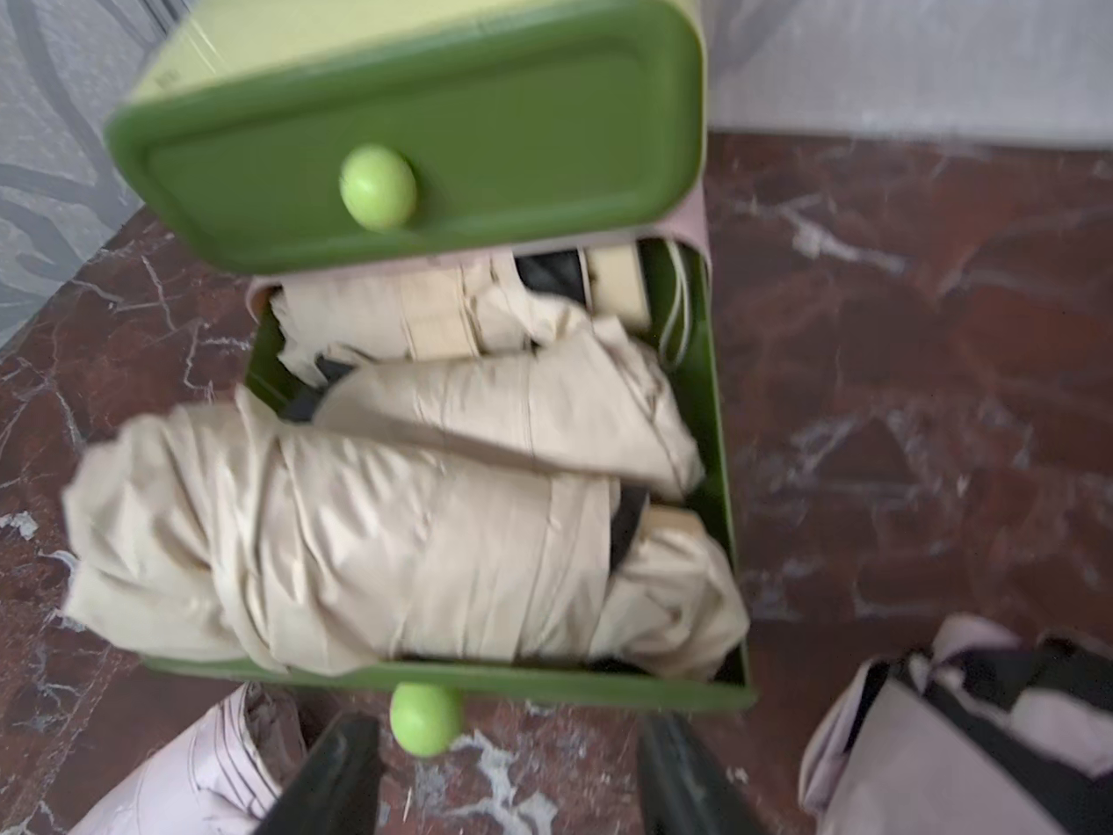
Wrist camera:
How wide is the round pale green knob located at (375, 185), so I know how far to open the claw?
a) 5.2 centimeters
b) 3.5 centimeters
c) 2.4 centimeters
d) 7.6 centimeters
c
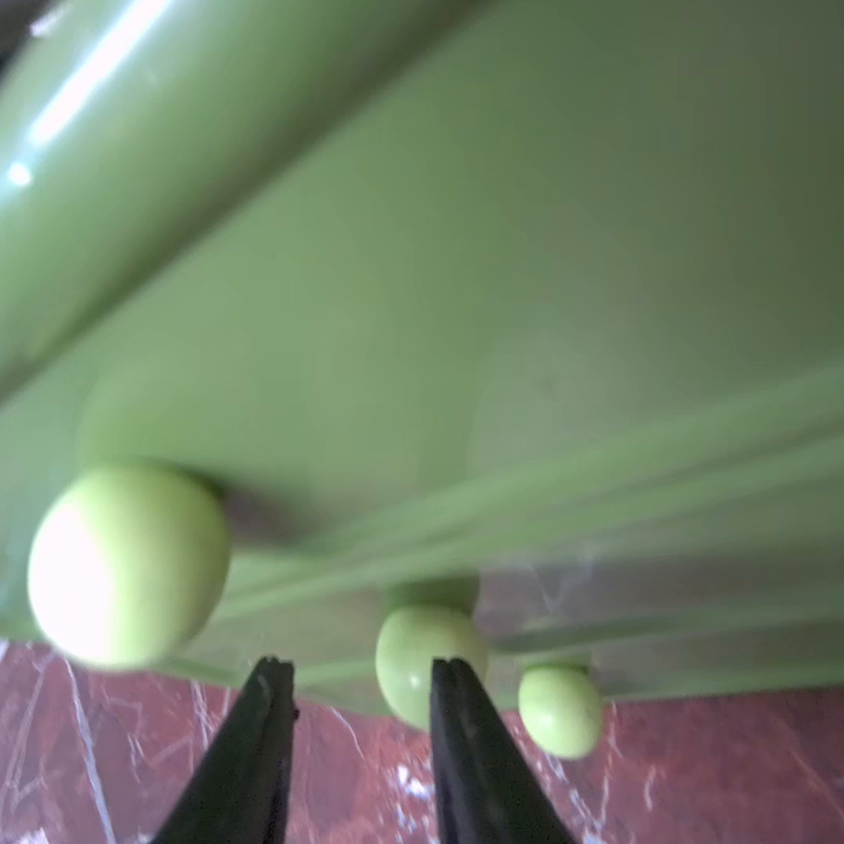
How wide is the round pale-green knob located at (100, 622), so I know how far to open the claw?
2.2 centimeters.
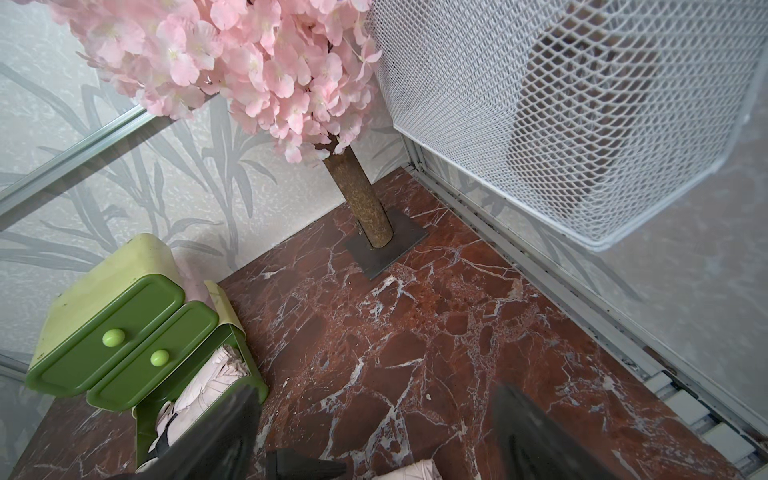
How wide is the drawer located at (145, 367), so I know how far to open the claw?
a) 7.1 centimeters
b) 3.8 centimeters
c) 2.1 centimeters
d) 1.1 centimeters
a
